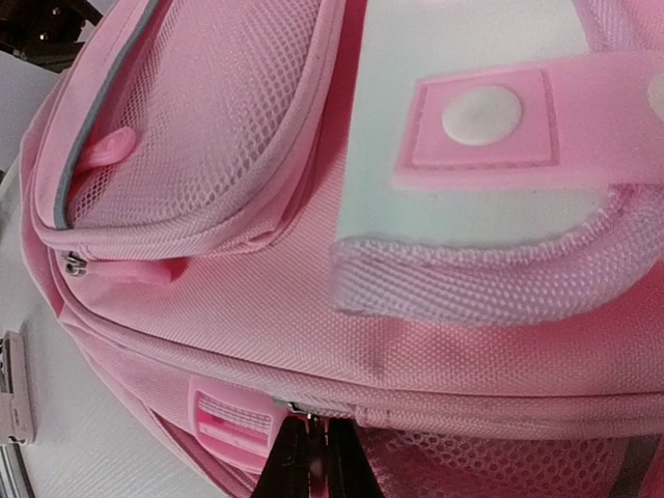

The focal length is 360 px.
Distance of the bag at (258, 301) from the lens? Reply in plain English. Looking through the camera, the bag at (258, 301) is about 85 mm away.
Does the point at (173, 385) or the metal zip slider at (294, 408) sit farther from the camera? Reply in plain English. Between the metal zip slider at (294, 408) and the point at (173, 385), the one that lies farther from the camera is the point at (173, 385).
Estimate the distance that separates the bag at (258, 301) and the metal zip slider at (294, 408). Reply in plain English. The segment joining the bag at (258, 301) and the metal zip slider at (294, 408) has a length of 28 mm.
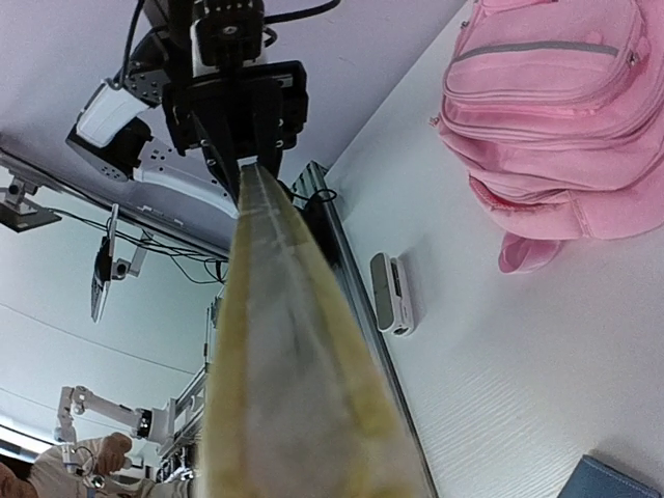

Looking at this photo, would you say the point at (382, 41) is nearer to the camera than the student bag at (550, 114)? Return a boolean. False
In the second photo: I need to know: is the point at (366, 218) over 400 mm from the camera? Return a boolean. True
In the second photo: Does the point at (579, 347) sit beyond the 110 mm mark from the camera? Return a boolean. True
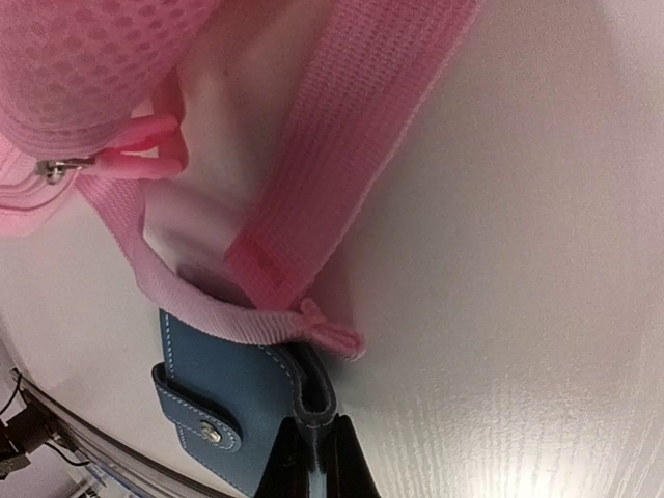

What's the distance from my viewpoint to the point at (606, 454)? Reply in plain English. The distance from the camera to the point at (606, 454) is 72 mm.
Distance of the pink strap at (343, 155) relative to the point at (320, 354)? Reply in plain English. The actual distance between the point at (320, 354) and the pink strap at (343, 155) is close to 57 mm.
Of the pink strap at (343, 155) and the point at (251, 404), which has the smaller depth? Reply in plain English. Of the pink strap at (343, 155) and the point at (251, 404), nearest the camera position is the pink strap at (343, 155).
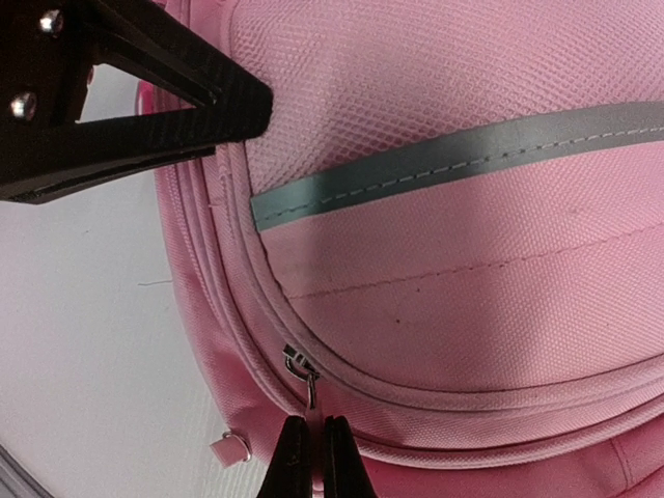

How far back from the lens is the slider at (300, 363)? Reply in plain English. Measured from the camera, the slider at (300, 363) is 112 mm away.
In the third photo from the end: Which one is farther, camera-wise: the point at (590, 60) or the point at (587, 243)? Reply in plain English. Ranking the point at (590, 60) and the point at (587, 243) by depth, the farther comes out as the point at (587, 243).
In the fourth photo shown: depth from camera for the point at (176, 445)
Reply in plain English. The estimated depth of the point at (176, 445) from the camera is 173 mm.
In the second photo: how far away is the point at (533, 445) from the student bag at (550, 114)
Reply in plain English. The estimated distance from the point at (533, 445) to the student bag at (550, 114) is 275 mm.
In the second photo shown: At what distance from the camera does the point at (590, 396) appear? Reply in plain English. The point at (590, 396) has a depth from the camera of 212 mm.
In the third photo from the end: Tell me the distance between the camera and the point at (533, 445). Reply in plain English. Relative to the camera, the point at (533, 445) sits at a depth of 234 mm.
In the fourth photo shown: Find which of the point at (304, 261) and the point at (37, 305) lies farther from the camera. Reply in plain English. As for the point at (304, 261) and the point at (37, 305), the farther away is the point at (37, 305).
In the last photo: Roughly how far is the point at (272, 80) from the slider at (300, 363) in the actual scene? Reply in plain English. Taking depth into account, the point at (272, 80) and the slider at (300, 363) are 88 mm apart.
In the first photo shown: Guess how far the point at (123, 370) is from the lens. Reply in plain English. The camera sees the point at (123, 370) at a depth of 117 mm.
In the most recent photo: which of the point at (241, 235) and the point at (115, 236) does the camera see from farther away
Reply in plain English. Between the point at (241, 235) and the point at (115, 236), the object deeper in the scene is the point at (115, 236).
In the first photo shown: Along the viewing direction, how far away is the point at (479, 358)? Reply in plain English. The picture puts the point at (479, 358) at a depth of 63 mm.
